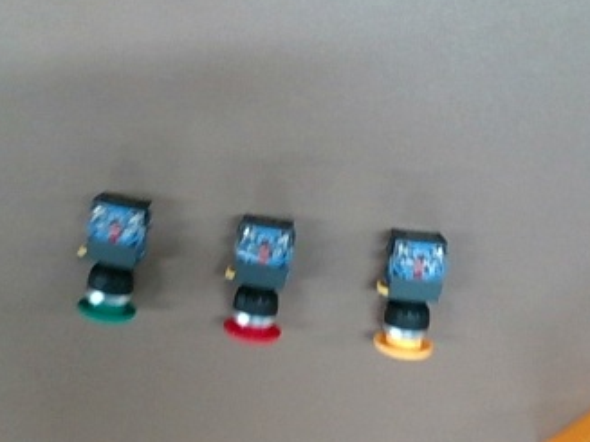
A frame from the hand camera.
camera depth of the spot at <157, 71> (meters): 0.429
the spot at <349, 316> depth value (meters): 0.467
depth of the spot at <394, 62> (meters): 0.422
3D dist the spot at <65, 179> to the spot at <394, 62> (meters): 0.217
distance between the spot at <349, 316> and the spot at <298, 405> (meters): 0.077
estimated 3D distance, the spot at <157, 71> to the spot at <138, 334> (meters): 0.176
